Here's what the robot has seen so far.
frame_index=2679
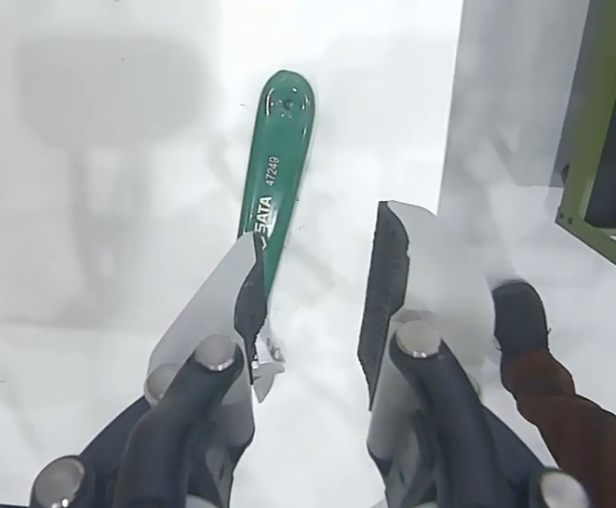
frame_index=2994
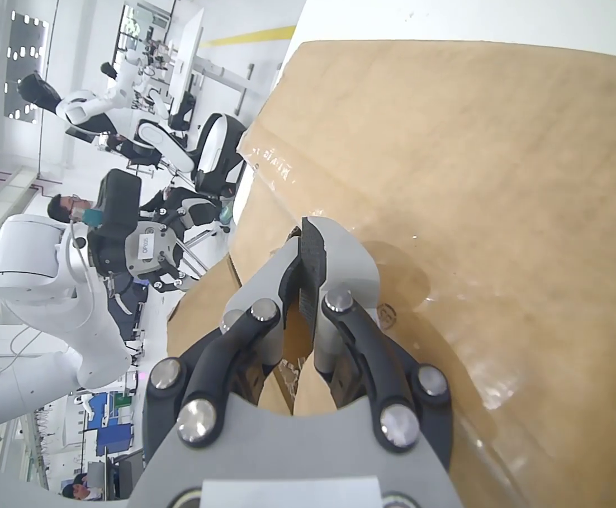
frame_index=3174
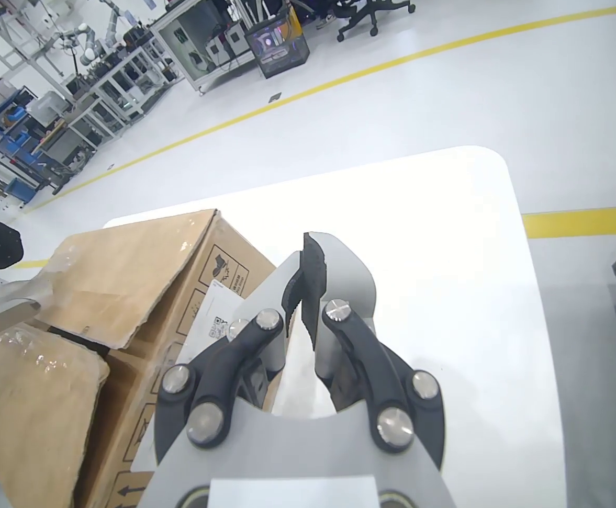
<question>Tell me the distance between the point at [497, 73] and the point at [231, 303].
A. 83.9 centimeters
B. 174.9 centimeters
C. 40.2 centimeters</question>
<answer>B.</answer>
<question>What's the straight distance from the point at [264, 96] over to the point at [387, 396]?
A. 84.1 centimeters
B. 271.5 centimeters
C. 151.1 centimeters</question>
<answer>B.</answer>
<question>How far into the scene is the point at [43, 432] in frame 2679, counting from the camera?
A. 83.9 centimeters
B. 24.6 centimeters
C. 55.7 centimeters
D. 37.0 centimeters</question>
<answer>B.</answer>
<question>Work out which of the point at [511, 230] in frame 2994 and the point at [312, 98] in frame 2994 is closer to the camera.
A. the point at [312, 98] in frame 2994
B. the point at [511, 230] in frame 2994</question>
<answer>B.</answer>
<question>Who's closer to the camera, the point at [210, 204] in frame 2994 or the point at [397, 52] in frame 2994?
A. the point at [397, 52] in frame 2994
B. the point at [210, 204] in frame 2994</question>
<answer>A.</answer>
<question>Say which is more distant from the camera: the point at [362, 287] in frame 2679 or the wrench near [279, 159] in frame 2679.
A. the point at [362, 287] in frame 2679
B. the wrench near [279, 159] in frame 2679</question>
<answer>A.</answer>
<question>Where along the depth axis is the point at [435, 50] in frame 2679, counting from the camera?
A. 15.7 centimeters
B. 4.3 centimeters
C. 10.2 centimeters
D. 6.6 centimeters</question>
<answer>A.</answer>
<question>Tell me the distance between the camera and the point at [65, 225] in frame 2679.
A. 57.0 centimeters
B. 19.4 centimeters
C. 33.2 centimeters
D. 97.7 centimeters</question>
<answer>B.</answer>
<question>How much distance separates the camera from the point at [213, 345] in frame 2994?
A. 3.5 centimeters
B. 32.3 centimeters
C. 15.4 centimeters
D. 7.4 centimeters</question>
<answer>D.</answer>
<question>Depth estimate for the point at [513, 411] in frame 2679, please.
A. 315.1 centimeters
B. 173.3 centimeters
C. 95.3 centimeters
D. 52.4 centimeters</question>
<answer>C.</answer>
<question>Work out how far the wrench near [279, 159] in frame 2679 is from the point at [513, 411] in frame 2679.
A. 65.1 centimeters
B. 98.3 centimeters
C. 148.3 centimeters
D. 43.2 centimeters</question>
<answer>B.</answer>
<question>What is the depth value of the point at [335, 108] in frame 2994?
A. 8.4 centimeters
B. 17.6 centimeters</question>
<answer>B.</answer>
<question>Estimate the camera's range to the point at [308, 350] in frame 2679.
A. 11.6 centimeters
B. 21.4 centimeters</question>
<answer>B.</answer>
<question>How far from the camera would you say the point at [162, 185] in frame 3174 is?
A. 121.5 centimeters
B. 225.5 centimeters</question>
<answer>B.</answer>
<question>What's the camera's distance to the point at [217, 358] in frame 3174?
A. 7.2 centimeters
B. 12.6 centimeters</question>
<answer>A.</answer>
